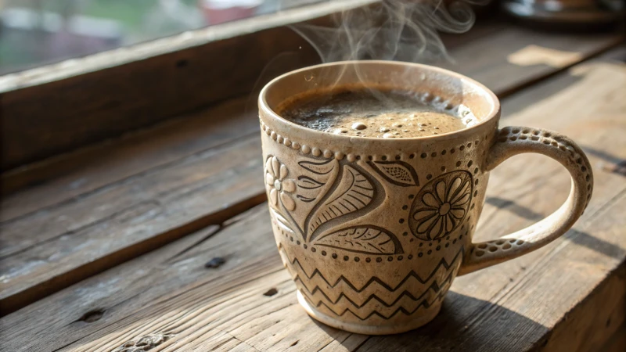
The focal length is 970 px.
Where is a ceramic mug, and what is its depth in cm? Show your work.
Location: (395, 197)
Opposite edges: (273, 218), (590, 167)
Apparent size = sqrt((590 - 273)^2 + (218 - 167)^2) = 321 px
Real size ≈ 12.1 cm
Distance = focal length * real size / apparent size = 970 * 12.1 / 321 = 36.6 cm
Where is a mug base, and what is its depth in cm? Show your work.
Location: (366, 326)
Opposite edges: (307, 312), (429, 321)
Apparent size = sqrt((429 - 307)^2 + (321 - 312)^2) = 122 px
Real size ≈ 4.9 cm
Distance = focal length * real size / apparent size = 970 * 4.9 / 122 = 39.0 cm
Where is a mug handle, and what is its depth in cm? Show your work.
Location: (548, 224)
Opposite edges: (498, 263), (563, 136)
Apparent size = sqrt((563 - 498)^2 + (263 - 136)^2) = 143 px
Real size ≈ 5.5 cm
Distance = focal length * real size / apparent size = 970 * 5.5 / 143 = 37.3 cm
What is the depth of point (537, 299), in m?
0.414
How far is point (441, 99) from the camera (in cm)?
40.5
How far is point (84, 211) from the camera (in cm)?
48.3
